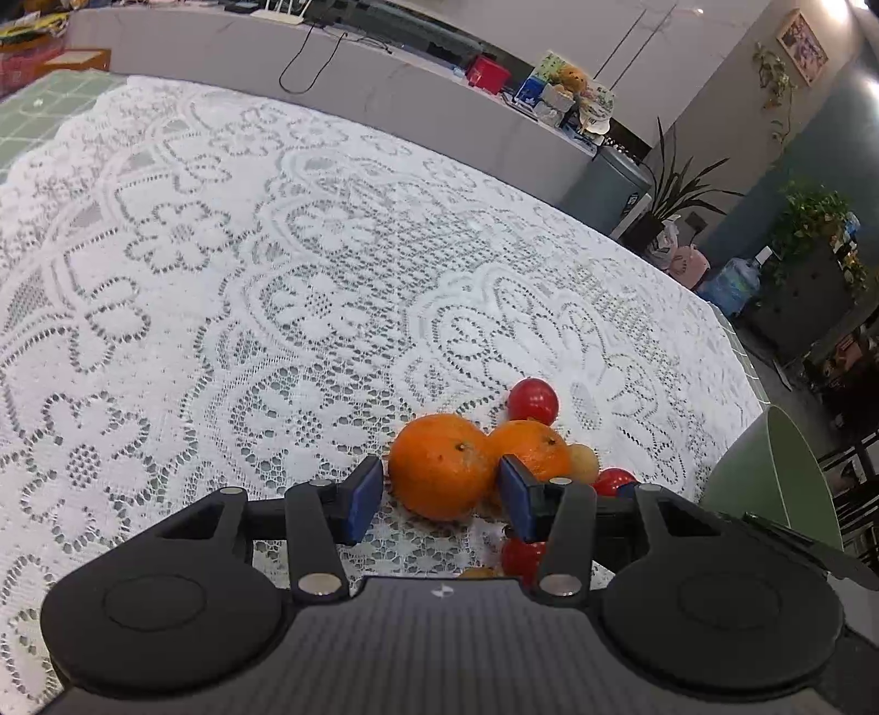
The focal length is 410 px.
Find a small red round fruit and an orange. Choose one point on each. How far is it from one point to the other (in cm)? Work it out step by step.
Small red round fruit: pixel (532, 398), depth: about 21.0 cm
Orange: pixel (440, 467), depth: about 13.5 cm
Gap across the image: about 5.1 cm
Depth gap = 21.0 - 13.5 = 7.5 cm
Distance = sqrt(gap across the image^2 + depth gap^2) = sqrt(5.1^2 + 7.5^2) = 9.1 cm
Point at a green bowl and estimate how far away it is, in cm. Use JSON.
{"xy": [770, 475], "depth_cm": 18.5}
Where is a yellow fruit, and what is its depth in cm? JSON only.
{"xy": [584, 462], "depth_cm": 19.9}
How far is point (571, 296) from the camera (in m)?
0.345
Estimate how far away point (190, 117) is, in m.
0.260
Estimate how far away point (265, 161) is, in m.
0.263
